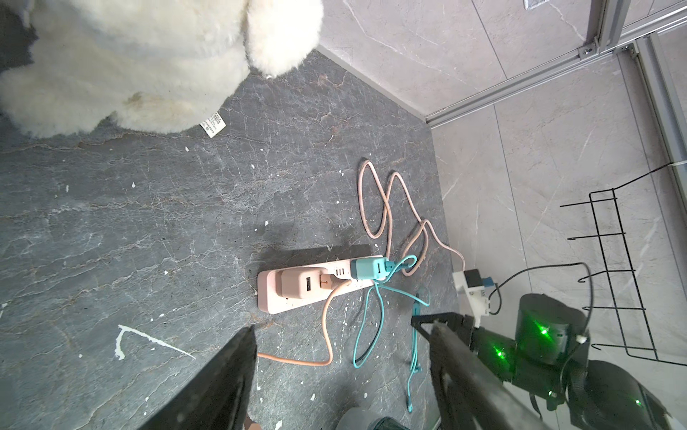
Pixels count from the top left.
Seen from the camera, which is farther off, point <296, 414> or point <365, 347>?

Point <365, 347>

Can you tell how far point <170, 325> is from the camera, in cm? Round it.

22 centimeters

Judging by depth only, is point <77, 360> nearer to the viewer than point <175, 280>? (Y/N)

Y

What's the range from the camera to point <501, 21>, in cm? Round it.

47 centimeters

